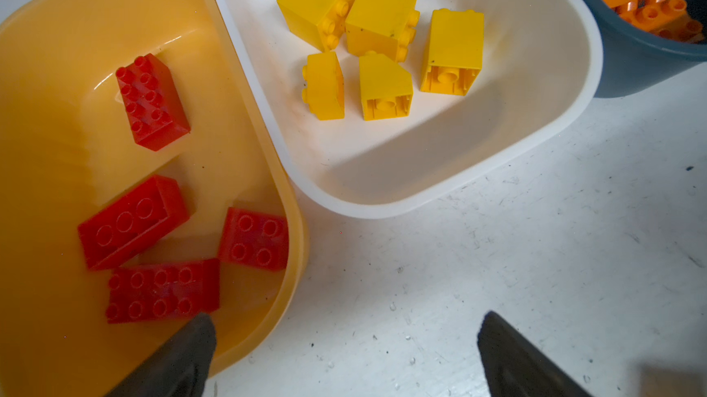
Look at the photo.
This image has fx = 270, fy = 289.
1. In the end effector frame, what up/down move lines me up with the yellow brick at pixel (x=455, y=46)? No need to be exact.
up 7 centimeters
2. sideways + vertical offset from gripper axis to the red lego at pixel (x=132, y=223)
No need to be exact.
left 14 centimeters, down 2 centimeters
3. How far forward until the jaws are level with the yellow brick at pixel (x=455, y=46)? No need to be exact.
12 centimeters
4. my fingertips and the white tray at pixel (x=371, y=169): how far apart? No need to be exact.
11 centimeters
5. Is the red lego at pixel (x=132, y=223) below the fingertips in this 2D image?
no
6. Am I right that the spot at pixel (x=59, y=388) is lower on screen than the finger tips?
yes
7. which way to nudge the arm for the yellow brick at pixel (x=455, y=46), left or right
right
